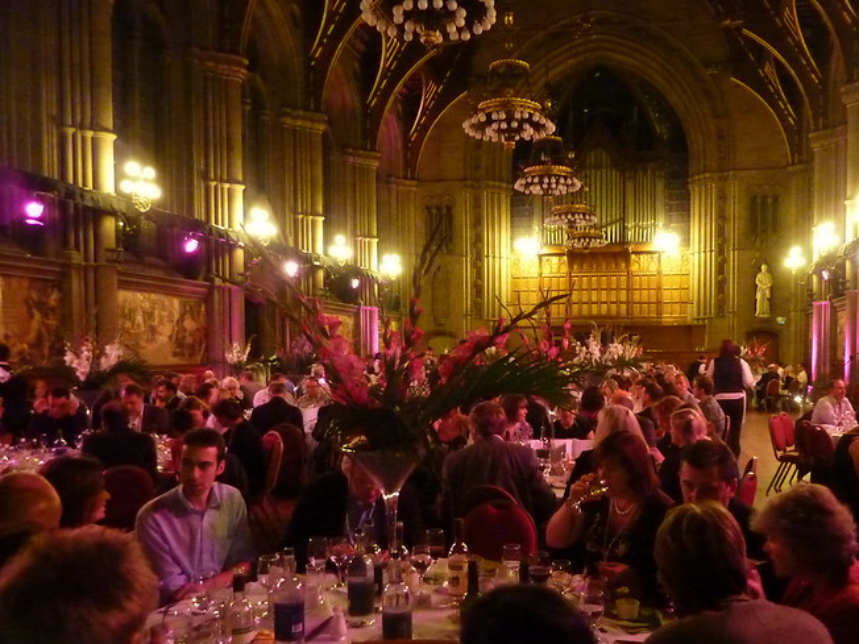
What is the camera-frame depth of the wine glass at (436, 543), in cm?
332.6
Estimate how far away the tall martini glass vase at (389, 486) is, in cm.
304.9
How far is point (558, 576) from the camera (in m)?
3.06
